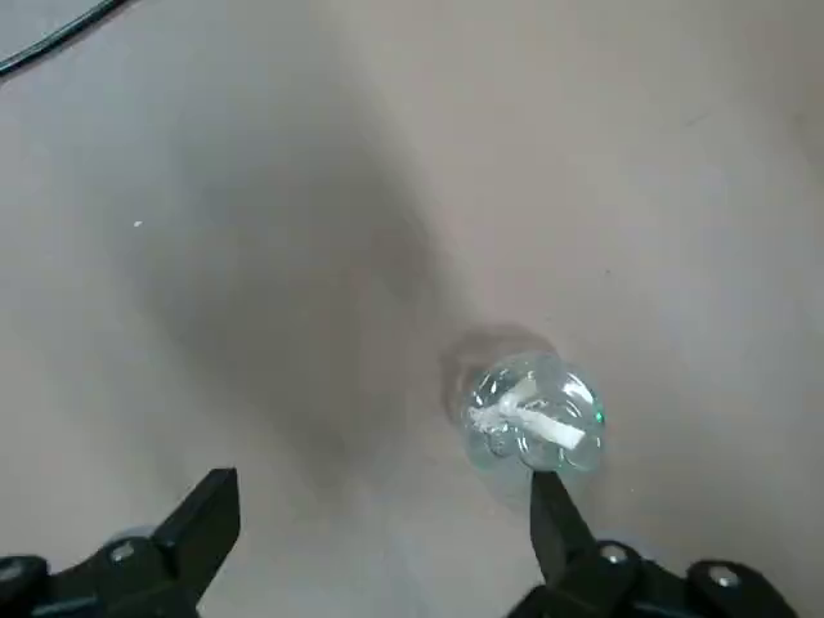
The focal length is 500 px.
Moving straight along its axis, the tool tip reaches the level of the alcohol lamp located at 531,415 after 5.5 in.
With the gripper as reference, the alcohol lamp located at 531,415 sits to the right.
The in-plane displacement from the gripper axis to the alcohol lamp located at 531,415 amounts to 3.0 in right and 1.0 in down.
